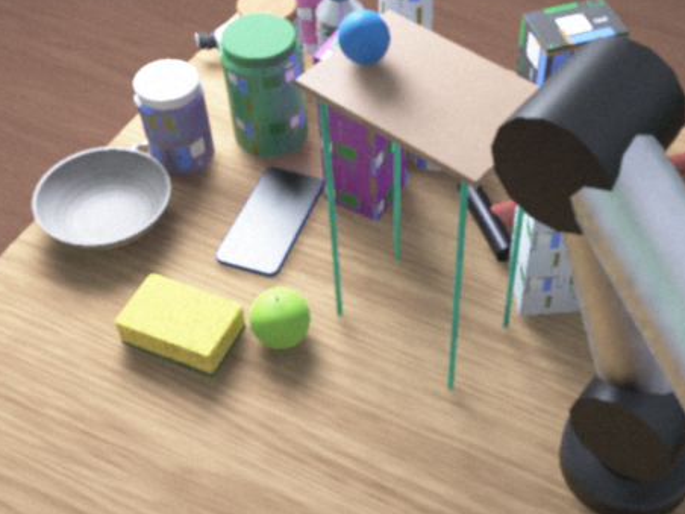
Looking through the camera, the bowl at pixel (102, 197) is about 1.177 metres away.
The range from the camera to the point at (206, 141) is 1.180 metres.
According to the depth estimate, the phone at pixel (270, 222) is 1.137 metres from the camera.
